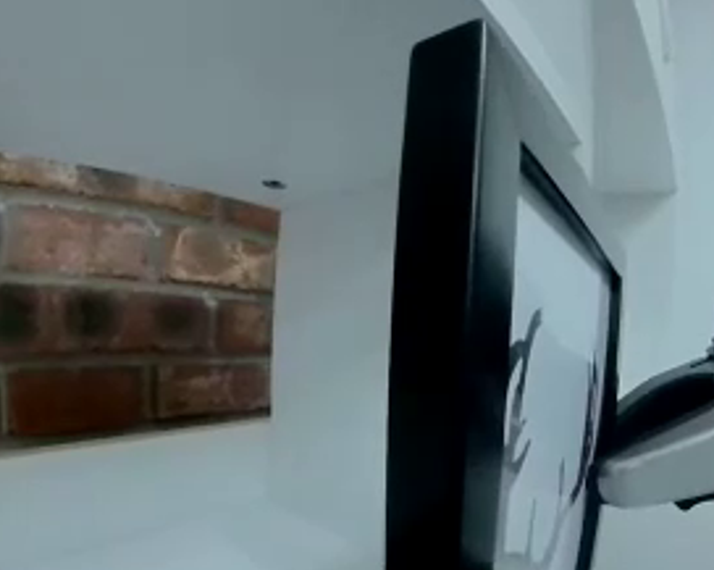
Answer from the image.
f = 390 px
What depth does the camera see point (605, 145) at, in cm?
57 centimeters
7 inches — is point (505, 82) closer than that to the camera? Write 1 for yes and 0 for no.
1
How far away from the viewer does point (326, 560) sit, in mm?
222 millimeters
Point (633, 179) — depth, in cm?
73 centimeters
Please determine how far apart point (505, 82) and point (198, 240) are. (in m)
0.33 meters
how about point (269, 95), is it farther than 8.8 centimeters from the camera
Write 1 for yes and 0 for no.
1
